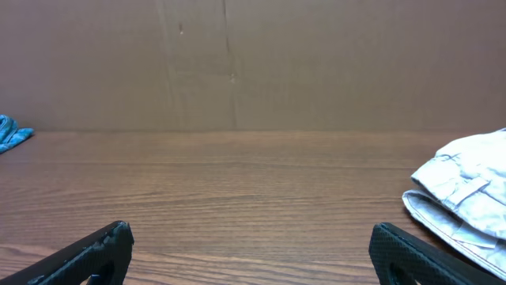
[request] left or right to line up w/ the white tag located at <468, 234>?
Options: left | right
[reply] right
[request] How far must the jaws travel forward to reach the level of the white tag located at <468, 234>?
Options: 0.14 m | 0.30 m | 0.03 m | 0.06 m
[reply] 0.14 m
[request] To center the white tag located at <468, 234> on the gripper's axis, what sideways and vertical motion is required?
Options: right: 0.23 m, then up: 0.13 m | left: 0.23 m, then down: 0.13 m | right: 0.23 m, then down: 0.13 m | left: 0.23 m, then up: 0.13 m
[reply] right: 0.23 m, then down: 0.13 m
